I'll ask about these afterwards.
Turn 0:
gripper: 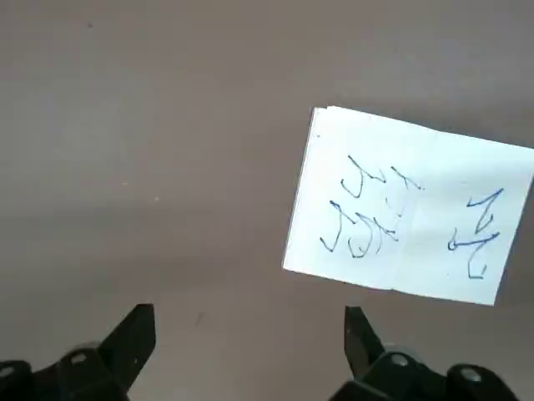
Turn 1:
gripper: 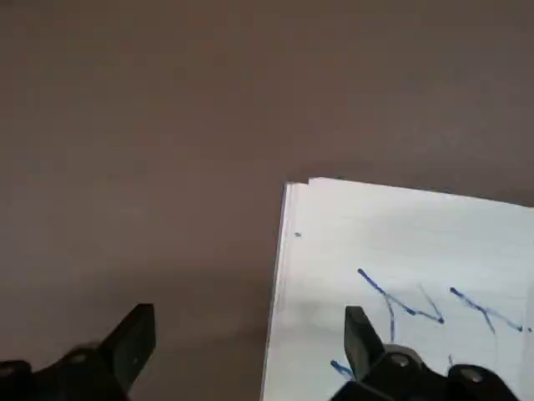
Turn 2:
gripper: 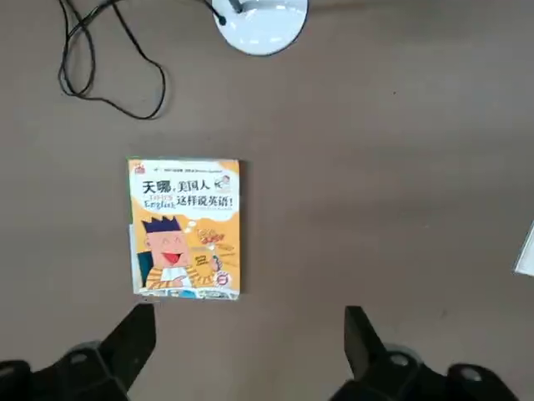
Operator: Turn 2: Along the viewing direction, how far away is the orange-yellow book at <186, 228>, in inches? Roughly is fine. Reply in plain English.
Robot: That's 21 inches.
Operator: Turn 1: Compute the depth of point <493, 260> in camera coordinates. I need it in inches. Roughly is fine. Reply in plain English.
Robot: That's 8 inches.
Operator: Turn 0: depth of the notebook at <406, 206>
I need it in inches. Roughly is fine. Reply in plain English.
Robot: Approximately 16 inches.
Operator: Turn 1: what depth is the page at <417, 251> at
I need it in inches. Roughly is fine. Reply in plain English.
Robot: About 8 inches from the camera.
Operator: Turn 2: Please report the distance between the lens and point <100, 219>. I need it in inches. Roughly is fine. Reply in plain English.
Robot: Depth: 22 inches.
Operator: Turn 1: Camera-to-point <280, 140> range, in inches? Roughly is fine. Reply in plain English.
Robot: It's about 9 inches away.
